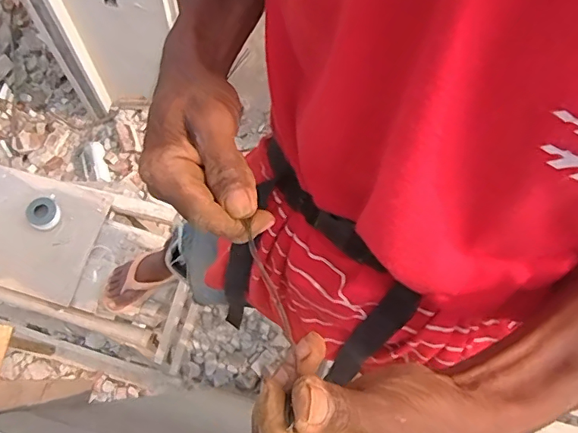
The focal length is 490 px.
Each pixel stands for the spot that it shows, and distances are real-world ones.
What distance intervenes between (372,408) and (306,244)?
0.203m

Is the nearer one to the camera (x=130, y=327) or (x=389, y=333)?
(x=389, y=333)

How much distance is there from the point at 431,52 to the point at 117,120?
2774 millimetres

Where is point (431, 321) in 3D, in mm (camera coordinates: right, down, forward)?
(110, 82, 396)

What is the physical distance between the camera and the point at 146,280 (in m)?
1.198

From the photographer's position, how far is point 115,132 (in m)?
2.734

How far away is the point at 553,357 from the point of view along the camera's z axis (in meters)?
0.283

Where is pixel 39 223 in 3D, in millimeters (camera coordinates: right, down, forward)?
(-665, 17, 1244)

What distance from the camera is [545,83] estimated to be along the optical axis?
19.9cm

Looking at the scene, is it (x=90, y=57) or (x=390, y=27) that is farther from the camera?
(x=90, y=57)

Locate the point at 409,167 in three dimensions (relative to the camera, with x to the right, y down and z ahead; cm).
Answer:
(5.8, -2.4, 25.2)

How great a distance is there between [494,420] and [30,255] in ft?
4.119

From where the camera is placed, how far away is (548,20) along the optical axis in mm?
180

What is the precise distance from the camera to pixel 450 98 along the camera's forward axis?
21.8 cm

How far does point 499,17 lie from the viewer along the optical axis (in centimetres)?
18.6

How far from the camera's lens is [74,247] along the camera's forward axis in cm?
125.2

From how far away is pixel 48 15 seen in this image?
2.061 m

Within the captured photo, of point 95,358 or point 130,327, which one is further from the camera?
point 95,358

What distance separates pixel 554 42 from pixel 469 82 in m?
0.032

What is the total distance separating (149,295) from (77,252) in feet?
0.748

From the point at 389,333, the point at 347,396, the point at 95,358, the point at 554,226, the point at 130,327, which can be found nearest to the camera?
the point at 347,396

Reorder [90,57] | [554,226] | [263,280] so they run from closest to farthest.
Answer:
[554,226] < [263,280] < [90,57]

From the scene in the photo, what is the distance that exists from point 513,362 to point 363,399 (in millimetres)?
110
